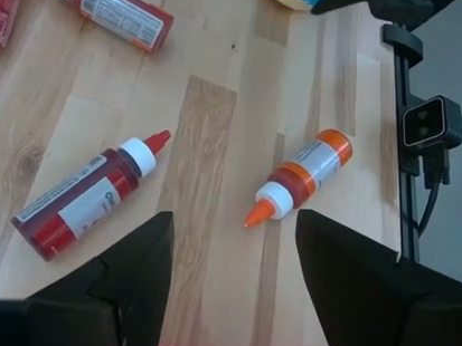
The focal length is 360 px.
### Dragging a cursor across the photo from the right edge to the left edge, which would it pass first, the small orange-capped bottle at (298,178) or the red sauce bottle at (54,221)?
the small orange-capped bottle

### If a robot told to pick up whichever of the red sauce bottle at (54,221) or the small orange-capped bottle at (298,178) is on the right grabbed the wrong one, which did it grab?
the red sauce bottle

